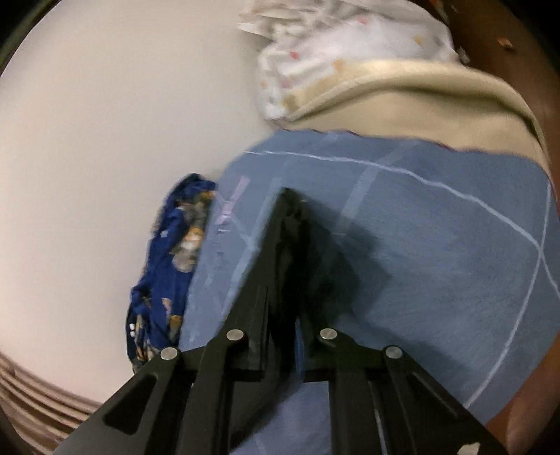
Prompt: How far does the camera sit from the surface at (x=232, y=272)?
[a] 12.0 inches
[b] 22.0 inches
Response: [a] 12.0 inches

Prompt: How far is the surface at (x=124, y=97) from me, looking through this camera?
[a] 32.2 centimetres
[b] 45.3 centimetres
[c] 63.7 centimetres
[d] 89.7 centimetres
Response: [b] 45.3 centimetres

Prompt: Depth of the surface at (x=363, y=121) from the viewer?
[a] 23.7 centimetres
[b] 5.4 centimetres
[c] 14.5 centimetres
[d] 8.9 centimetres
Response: [a] 23.7 centimetres

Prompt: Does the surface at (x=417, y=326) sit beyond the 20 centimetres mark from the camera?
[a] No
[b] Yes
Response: [a] No

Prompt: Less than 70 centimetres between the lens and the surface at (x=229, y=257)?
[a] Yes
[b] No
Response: [a] Yes

